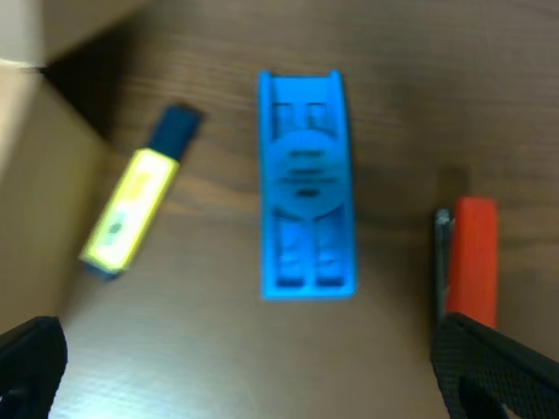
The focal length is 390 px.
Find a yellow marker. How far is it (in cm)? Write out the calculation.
Position in the image: (111, 245)
Endpoints: (98, 272), (185, 107)
Apparent span = sqrt((185 - 98)**2 + (272 - 107)**2) = 187 px
Real span ~ 11.7 cm
Distance from the camera = focal length * real span / apparent span = 390 * 11.7 / 187 = 24.4 cm
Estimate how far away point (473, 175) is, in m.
0.260
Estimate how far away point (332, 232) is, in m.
0.240
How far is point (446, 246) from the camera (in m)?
0.242
